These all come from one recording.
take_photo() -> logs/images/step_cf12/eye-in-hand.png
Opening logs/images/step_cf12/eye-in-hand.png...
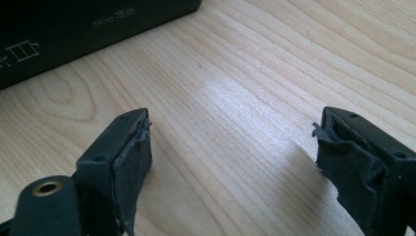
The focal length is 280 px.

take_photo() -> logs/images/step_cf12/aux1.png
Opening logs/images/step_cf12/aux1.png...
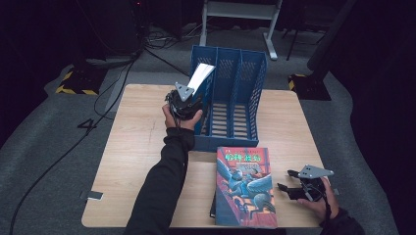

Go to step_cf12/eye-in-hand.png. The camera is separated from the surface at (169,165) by 0.107 m.
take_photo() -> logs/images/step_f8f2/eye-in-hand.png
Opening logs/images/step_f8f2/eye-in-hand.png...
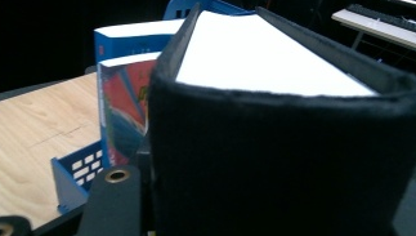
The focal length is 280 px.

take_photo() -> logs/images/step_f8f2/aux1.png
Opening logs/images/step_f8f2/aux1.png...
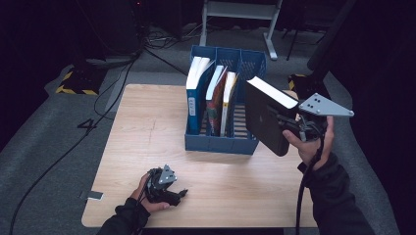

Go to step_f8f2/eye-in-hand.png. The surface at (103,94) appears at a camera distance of 0.257 m.
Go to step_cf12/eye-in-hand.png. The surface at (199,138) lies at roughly 0.112 m from the camera.
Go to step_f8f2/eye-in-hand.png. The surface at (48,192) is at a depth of 0.406 m.
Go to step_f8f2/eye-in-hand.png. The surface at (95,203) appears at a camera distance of 0.073 m.
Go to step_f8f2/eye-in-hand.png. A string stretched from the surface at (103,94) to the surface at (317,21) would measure 1.615 m.
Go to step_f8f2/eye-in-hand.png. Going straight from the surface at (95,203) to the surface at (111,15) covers 1.628 m.
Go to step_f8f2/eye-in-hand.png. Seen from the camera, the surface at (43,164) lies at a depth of 0.446 m.
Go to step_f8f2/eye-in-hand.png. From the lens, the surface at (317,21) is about 1.590 m away.
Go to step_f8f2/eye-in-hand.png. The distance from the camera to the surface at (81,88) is 0.628 m.
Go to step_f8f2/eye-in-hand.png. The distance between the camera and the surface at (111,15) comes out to 1.510 m.
